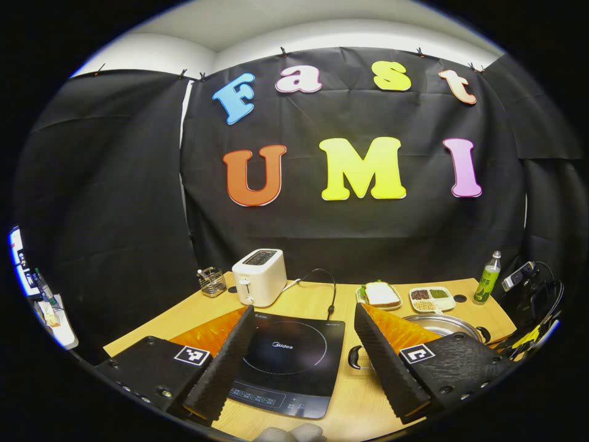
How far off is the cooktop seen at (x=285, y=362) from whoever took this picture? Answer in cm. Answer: Approximately 29.4 cm.
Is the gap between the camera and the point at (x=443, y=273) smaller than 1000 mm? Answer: Yep
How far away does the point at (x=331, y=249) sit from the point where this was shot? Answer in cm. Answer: Estimated at 77.4 cm.
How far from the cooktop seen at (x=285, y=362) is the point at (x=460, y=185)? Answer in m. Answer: approx 0.893 m
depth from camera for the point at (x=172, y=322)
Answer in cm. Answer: That's 44.4 cm.
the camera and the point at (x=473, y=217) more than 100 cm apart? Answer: Nope
